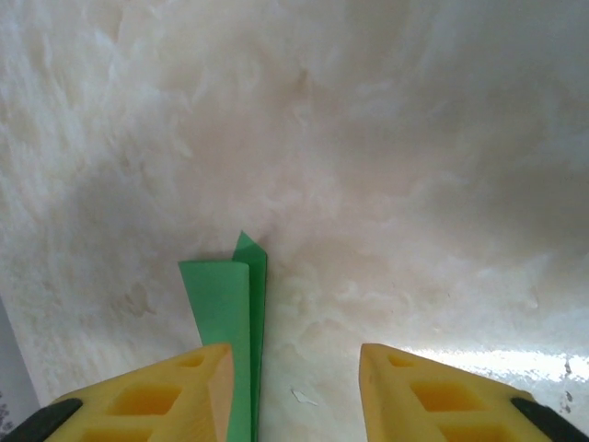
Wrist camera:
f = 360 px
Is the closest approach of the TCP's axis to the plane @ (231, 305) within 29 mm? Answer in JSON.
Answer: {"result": false}
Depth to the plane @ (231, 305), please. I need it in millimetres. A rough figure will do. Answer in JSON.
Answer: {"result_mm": 198}
